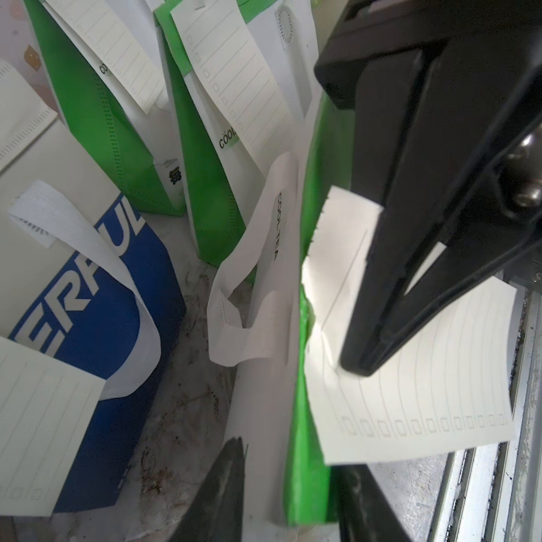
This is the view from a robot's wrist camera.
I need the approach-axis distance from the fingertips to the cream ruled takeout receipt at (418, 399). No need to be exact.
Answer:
About 14 millimeters
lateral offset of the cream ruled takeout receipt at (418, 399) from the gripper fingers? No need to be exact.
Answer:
Right: 43 millimeters
